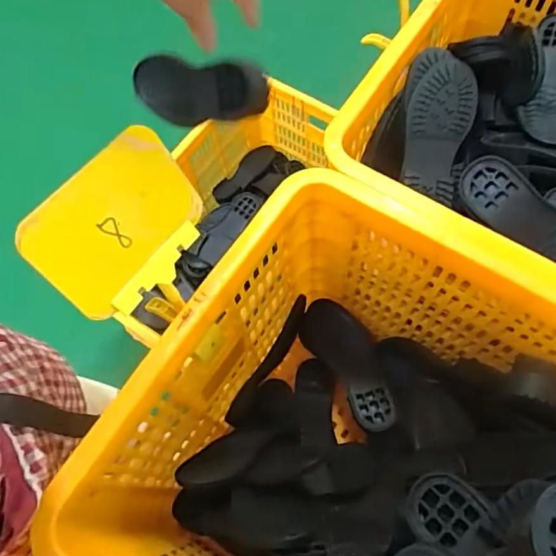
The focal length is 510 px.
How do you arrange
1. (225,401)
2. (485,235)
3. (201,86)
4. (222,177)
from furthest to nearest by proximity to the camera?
(222,177), (225,401), (201,86), (485,235)

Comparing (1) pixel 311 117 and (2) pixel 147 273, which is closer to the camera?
(2) pixel 147 273

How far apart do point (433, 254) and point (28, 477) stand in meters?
0.398

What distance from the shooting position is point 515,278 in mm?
459

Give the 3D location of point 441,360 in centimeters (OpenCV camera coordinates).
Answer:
(22.8, 11.4, 69.8)

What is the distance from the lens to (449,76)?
0.587 m

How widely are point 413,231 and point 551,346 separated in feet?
0.620

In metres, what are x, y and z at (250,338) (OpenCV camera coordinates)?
(-0.034, 0.075, 0.630)

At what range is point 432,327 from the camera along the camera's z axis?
2.117 ft

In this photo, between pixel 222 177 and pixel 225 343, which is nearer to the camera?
pixel 225 343

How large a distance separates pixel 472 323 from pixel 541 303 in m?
0.115

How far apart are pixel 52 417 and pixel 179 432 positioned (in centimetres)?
15.3

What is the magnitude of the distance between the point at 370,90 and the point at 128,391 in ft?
1.293

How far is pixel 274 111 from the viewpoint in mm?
1207

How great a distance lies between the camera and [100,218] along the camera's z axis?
397 mm

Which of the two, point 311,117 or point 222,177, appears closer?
point 311,117

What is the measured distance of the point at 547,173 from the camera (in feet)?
1.869

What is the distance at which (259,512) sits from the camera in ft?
1.886

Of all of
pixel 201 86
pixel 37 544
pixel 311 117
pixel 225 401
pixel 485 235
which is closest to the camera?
pixel 37 544

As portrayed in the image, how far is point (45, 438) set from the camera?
17.75 inches

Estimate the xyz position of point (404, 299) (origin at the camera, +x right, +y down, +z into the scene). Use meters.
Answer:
(0.158, 0.027, 0.627)

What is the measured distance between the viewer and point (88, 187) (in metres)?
0.384

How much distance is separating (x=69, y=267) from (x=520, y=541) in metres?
0.339
